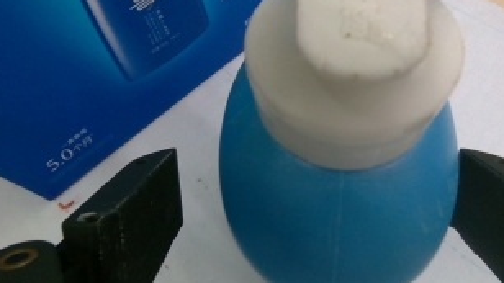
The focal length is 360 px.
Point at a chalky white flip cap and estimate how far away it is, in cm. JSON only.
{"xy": [354, 46], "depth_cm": 4.1}
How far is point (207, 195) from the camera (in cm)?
24.1
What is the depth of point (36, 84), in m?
0.182
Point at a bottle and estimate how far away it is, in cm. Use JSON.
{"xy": [339, 152], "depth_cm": 5.4}
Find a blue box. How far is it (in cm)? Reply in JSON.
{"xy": [84, 36], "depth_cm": 18.3}
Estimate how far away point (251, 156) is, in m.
0.069
